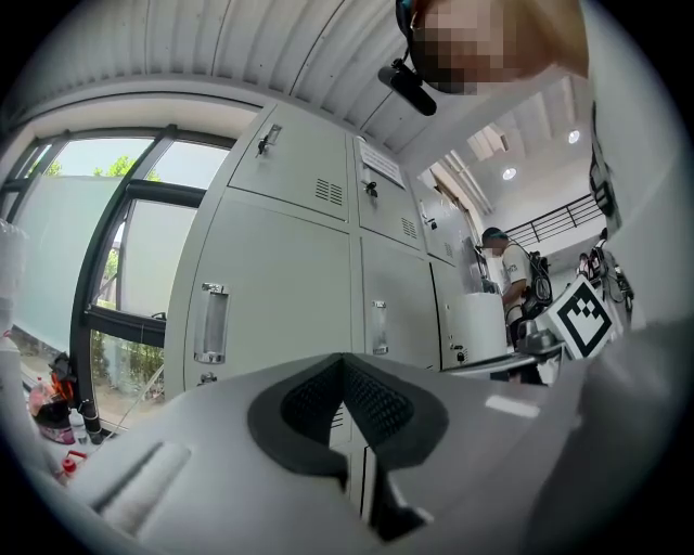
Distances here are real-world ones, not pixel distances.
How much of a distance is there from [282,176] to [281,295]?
25.2 centimetres

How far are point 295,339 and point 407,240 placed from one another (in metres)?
0.417

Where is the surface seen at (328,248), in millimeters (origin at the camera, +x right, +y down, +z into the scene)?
(-34, -52, 316)

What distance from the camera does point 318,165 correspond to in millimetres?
370

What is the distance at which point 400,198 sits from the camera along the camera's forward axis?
541 mm

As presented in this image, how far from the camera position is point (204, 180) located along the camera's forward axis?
0.898m

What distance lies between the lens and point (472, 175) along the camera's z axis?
12.746 ft

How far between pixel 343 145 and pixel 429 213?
0.454 meters

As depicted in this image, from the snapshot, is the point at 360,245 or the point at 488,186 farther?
the point at 488,186

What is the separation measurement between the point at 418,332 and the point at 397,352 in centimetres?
9.4

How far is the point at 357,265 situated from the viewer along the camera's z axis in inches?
13.54

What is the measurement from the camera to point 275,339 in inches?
8.73

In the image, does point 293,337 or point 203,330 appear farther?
point 293,337

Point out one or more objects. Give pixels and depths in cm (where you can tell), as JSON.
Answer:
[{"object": "person", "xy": [508, 271]}, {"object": "open door panel", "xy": [477, 324], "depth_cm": 60.0}]

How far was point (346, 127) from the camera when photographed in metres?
1.229

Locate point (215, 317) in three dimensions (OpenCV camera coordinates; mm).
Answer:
(-178, 58, 186)

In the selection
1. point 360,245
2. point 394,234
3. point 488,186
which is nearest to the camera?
point 360,245

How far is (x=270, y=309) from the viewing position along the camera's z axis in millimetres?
230
